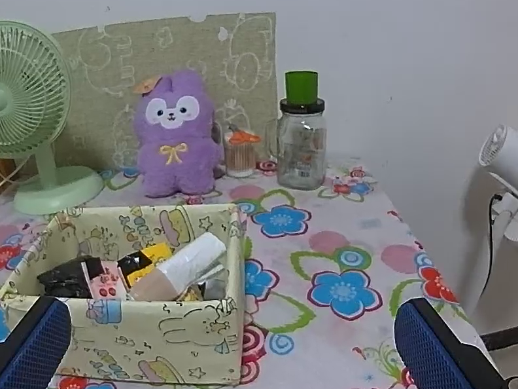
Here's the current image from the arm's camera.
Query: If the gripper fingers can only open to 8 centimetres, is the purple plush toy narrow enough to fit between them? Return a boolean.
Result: False
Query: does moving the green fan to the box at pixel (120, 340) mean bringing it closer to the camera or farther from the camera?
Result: closer
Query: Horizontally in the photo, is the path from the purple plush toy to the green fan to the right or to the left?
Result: left
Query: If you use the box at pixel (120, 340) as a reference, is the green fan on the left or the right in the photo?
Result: left
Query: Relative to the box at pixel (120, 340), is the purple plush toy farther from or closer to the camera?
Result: farther
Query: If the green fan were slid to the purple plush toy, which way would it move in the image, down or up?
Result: down
